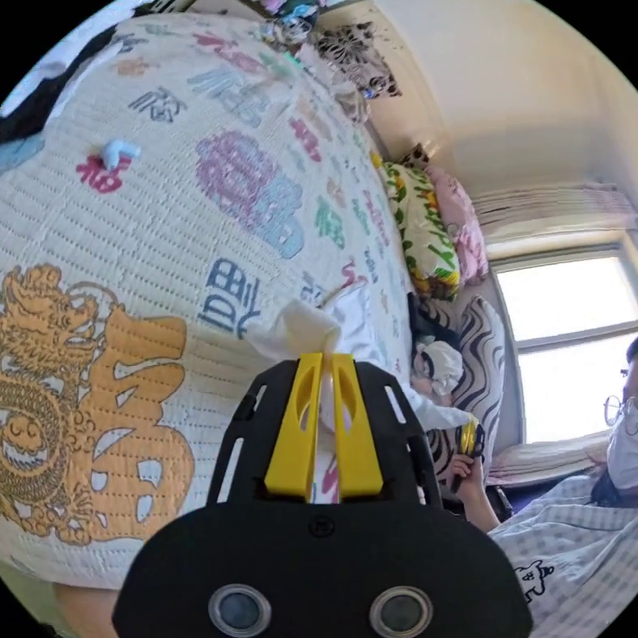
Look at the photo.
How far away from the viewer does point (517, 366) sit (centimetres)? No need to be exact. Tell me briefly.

Point (517, 366) sits about 106 cm away.

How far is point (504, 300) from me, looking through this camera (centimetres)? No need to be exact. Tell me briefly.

Somewhere near 128 cm.

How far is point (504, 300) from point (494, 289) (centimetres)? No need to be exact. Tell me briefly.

About 11 cm, straight-line.

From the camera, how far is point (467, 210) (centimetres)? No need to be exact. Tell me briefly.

Close to 113 cm.

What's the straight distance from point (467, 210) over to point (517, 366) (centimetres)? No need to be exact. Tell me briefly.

approx 101 cm

